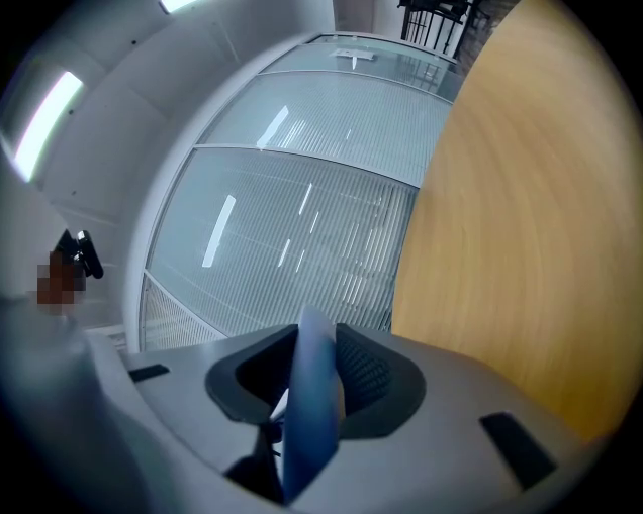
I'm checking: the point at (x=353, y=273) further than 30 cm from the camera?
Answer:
Yes
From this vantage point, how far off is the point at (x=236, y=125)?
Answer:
85 cm
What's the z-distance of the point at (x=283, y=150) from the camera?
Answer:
77 cm
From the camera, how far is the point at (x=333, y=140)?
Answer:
75 cm
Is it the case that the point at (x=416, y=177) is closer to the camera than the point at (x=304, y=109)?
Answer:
Yes
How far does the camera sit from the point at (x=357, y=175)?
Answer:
72 cm
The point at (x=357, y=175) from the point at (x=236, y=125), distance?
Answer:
104 cm
